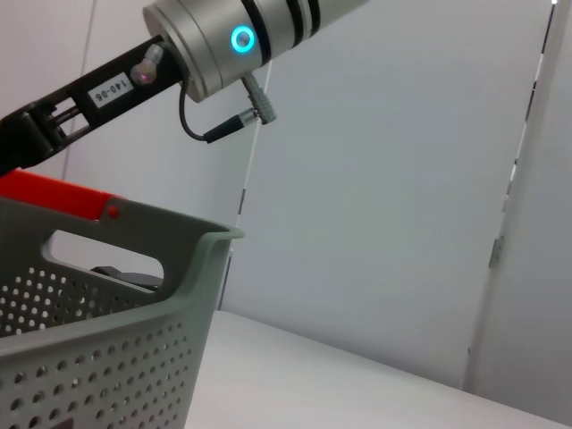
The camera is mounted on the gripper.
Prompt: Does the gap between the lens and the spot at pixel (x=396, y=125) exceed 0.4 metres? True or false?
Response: true

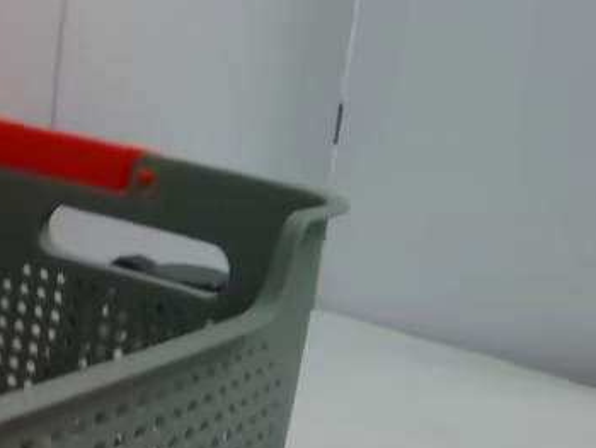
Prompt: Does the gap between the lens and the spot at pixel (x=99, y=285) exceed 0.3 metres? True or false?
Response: true

